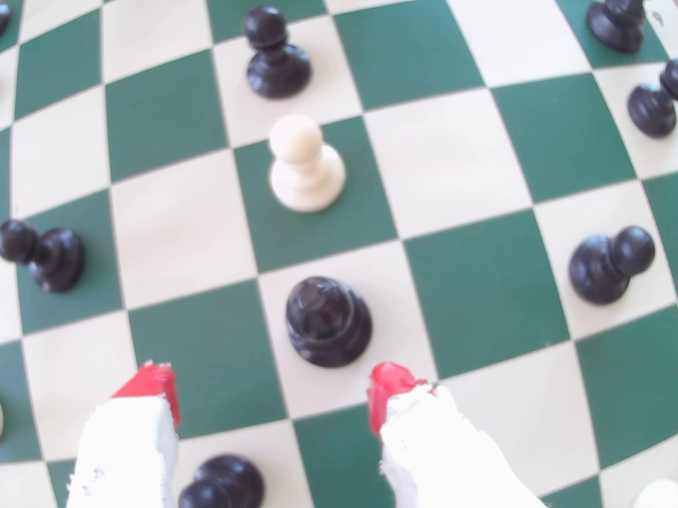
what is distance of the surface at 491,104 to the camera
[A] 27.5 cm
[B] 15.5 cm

[B]

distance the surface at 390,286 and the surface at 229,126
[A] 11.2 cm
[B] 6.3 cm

[B]

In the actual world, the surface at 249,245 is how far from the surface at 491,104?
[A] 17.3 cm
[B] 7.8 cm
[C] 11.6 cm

[B]

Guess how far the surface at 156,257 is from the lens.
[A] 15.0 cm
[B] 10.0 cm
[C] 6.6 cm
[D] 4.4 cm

[A]

